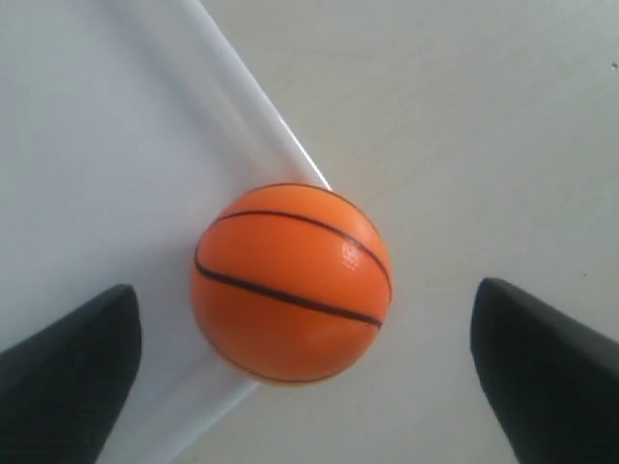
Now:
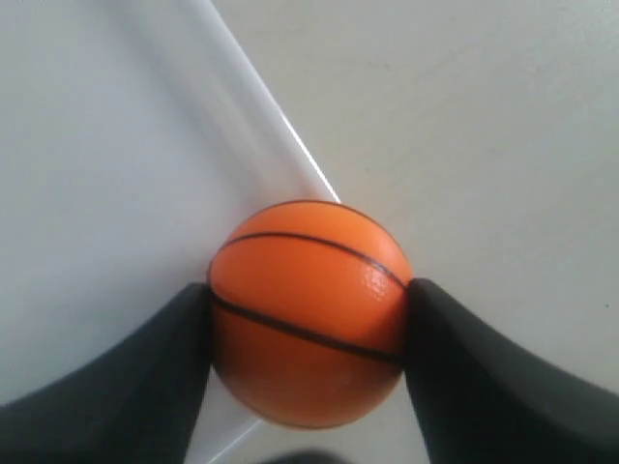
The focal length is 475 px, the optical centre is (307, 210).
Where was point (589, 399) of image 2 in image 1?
on the gripper
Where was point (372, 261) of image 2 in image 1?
[347, 236]
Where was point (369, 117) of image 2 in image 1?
[354, 106]
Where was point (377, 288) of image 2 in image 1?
[351, 259]
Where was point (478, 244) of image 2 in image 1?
[457, 225]
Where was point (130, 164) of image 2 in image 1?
[131, 149]
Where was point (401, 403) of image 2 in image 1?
[384, 373]
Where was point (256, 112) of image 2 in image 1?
[248, 101]
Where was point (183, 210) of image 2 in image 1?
[180, 191]
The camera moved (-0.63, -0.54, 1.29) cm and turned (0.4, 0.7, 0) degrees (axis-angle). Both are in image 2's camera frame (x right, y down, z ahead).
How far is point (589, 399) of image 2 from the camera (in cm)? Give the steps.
Match in image 1: it moves with the camera, so can't triangulate
Estimated depth ≈ 6.6 cm
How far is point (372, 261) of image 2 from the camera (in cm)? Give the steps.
Match in image 1: (347, 236)
Lens distortion: small
Without the rotation = (347, 236) rotated by (-0.4, -0.7, 0) degrees = (341, 239)
Parallax in x = 341 - 372 = -31 px
Pixels from centre = 341 - 307 = 34 px
Depth = (focal length · move right - pixels from centre · move ahead) / parallax = (475 · (-0.63) - 34 · 1.29) / (-31) = (-299.25 - 43.86) / (-31) = -343.11 / (-31) = 11.1 cm
